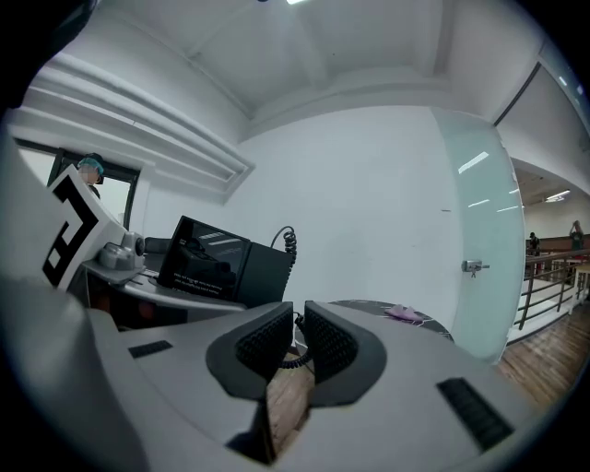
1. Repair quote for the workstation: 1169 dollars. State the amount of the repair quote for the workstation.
The repair quote is 1169 dollars.
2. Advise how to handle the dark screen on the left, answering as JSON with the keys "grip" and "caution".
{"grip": "hold it by its outer edges or frame", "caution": "avoid pressing on the glossy display surface and watch for any attached cables"}
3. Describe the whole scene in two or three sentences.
A wide fisheye view shows a white-walled room with a pair of dark, textured gripper fingers in the foreground. On the left are a dark screen, a black-and-white marker and a window-like opening with a person's head visible in it. On the right, a door leads out to an area with a wooden floor and a railing.
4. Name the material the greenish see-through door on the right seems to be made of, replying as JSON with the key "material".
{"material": "glass"}
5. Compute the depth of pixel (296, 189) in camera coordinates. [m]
Estimated at 1.25 meters.
